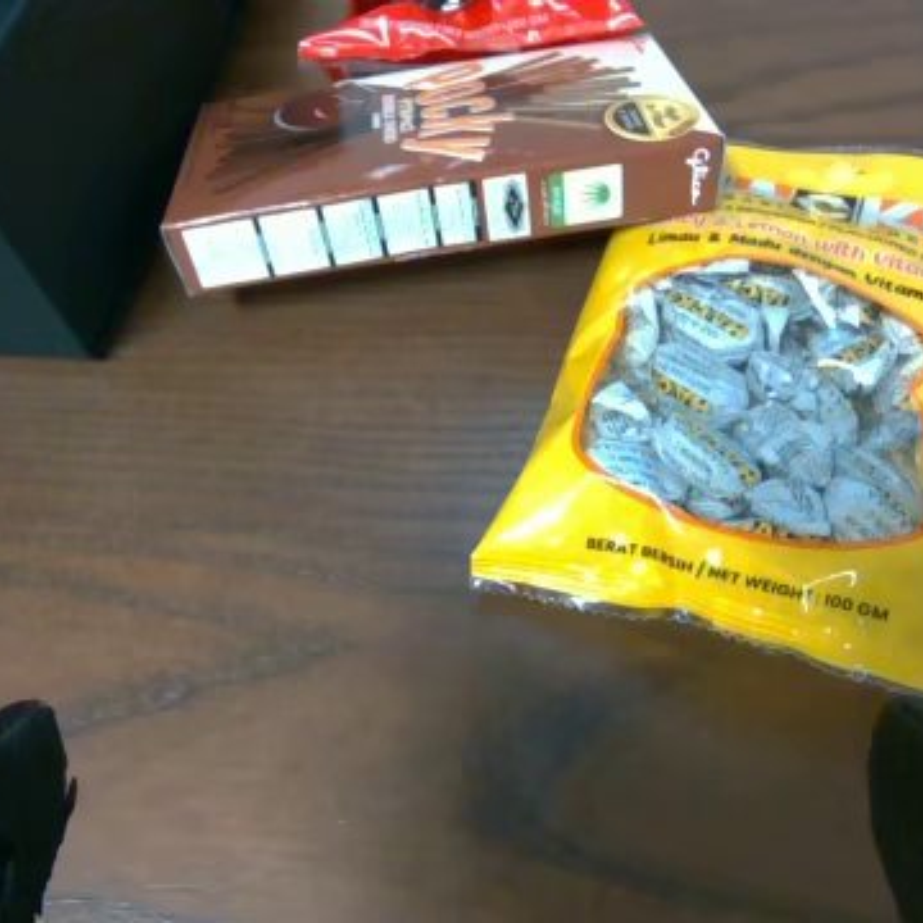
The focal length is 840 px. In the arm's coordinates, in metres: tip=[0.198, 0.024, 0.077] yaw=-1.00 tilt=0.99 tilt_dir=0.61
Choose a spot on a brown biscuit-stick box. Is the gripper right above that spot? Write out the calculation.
Brown biscuit-stick box: pixel (447, 157)
Going straight down, the gripper lands at: (483, 855)
Error right in the image ≈ -0.006 m
Error up in the image ≈ 0.162 m
Image right, in the arm's axes = (cos(yaw), sin(yaw)) = (cos(-1.00), sin(-1.00)) = (0.540, -0.841)
Image up, in the arm's axes = (-sin(yaw), cos(yaw)) = (0.841, 0.540)
Move = error right · image right + error up · image up = -0.006 · (0.540, -0.841) + 0.162 · (0.841, 0.540) = (0.133, 0.093) m
New position = tip + move = (0.198, 0.024) + (0.133, 0.093) = (0.331, 0.117) m
Length of the move = √(0.133² + 0.093²) = 0.162 m
Lined up (within 0.02 m)? 0.162 ≥ 0.02, so no
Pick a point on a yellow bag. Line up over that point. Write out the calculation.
Yellow bag: pixel (737, 498)
Going straight down, the gripper lands at: (483, 855)
Error right in the image ≈ 0.056 m
Error up in the image ≈ 0.066 m
Image right, in the arm's axes = (cos(yaw), sin(yaw)) = (cos(-1.00), sin(-1.00)) = (0.540, -0.841)
Image up, in the arm's axes = (-sin(yaw), cos(yaw)) = (0.841, 0.540)
Move = error right · image right + error up · image up = 0.056 · (0.540, -0.841) + 0.066 · (0.841, 0.540) = (0.086, -0.011) m
New position = tip + move = (0.198, 0.024) + (0.086, -0.011) = (0.284, 0.013) m
Length of the move = √(0.086² + (-0.011)²) = 0.087 m
Lined up already (within 0.02 m)? 0.087 ≥ 0.02, so no
